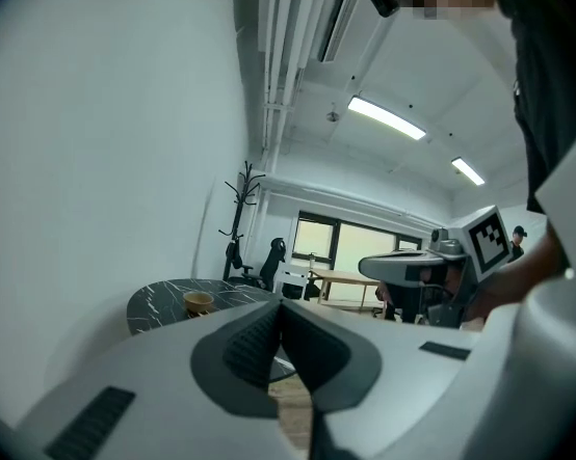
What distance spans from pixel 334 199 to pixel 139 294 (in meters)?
2.795

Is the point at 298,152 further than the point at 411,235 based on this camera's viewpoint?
No

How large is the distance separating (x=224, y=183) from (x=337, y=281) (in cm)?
201.5

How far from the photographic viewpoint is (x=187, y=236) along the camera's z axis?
1.117 meters

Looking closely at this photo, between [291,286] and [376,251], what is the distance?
2.322m

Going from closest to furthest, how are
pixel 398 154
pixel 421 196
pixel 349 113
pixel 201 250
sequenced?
1. pixel 201 250
2. pixel 349 113
3. pixel 398 154
4. pixel 421 196

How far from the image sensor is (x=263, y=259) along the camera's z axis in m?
2.693

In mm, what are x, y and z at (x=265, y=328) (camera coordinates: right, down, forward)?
(-13, 61, 87)

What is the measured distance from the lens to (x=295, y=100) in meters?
1.873

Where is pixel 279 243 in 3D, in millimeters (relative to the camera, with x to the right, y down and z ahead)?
(-113, 176, 2003)

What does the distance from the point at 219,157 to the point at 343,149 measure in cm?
265.3

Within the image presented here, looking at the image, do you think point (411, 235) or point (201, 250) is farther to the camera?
point (411, 235)

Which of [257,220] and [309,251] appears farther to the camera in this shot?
[309,251]

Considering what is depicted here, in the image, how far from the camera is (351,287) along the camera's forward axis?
123.83 inches

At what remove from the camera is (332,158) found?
2937 millimetres

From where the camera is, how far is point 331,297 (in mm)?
3055

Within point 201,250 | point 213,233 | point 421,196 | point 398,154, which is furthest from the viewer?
point 421,196

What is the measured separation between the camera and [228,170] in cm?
176.8

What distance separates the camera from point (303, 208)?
2.938 meters

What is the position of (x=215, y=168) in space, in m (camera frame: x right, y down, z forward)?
(-0.713, -0.610, 1.388)

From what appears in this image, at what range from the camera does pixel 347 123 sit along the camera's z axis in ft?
7.843

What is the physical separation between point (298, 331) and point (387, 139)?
11.690 ft

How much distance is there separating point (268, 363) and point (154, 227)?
0.958 m
